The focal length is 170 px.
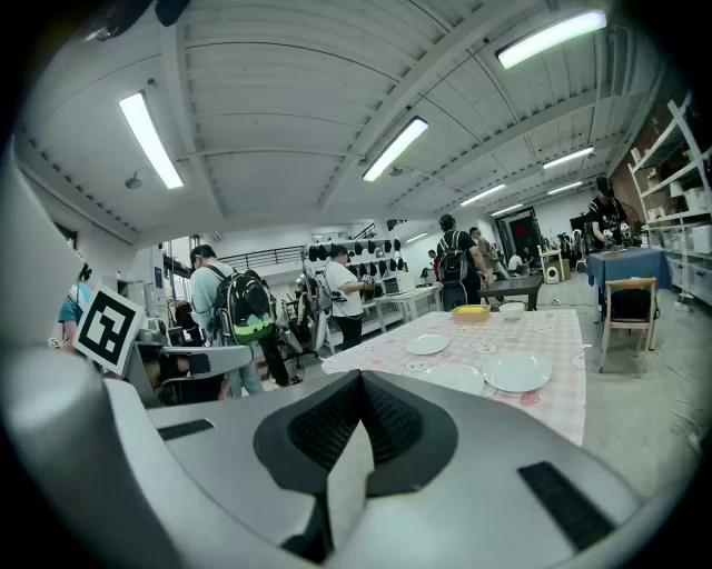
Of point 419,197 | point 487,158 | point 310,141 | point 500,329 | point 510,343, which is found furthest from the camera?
point 419,197

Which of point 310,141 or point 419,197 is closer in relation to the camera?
point 310,141

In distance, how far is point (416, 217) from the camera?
458.9 cm

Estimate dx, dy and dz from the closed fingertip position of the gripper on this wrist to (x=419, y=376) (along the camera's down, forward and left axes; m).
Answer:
(0.185, 0.295, -0.166)

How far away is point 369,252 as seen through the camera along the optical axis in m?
3.292

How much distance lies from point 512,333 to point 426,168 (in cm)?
355.4

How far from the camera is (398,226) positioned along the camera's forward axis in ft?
16.318

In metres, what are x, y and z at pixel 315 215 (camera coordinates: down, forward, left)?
(-1.536, 3.380, 0.956)

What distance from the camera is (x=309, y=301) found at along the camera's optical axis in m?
2.971

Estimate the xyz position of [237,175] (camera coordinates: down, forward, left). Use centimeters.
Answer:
(-162.0, 184.8, 177.5)

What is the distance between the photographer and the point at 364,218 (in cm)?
390.3

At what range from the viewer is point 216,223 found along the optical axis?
245.1cm

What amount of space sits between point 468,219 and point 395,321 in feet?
13.371

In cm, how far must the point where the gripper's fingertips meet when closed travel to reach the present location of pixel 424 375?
38.7

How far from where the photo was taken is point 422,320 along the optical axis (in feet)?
2.891

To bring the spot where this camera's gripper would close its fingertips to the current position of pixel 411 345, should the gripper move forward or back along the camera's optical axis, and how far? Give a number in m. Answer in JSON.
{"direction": "forward", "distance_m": 0.497}

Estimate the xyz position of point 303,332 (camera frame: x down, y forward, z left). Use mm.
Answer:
(856, 2953, 1048)

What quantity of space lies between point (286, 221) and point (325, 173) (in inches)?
49.08

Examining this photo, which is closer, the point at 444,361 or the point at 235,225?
the point at 444,361

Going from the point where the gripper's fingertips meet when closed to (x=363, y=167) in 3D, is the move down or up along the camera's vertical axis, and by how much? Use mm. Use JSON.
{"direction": "up", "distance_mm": 2074}

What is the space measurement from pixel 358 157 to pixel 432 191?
242.8 cm

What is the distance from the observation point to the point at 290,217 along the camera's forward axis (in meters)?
3.157

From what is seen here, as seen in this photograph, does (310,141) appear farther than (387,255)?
No

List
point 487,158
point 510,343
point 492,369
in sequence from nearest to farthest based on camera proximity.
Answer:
1. point 492,369
2. point 510,343
3. point 487,158

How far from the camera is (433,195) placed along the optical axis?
382.3cm

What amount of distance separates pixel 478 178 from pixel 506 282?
10.503 feet

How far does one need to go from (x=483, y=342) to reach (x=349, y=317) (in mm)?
1627
